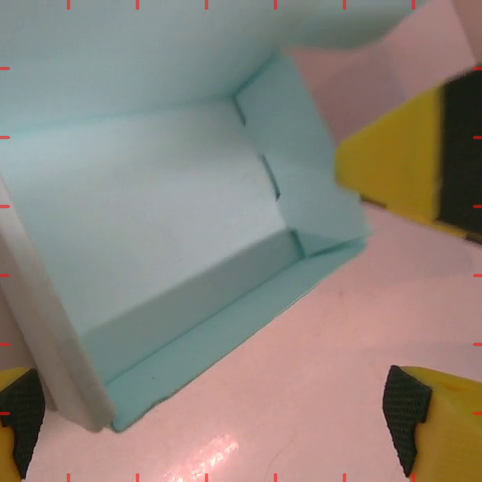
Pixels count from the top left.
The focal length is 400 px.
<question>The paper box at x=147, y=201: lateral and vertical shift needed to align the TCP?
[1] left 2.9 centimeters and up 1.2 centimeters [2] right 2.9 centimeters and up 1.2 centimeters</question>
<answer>1</answer>
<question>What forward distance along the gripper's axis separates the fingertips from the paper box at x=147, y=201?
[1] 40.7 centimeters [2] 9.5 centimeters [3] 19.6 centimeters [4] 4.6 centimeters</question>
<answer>2</answer>
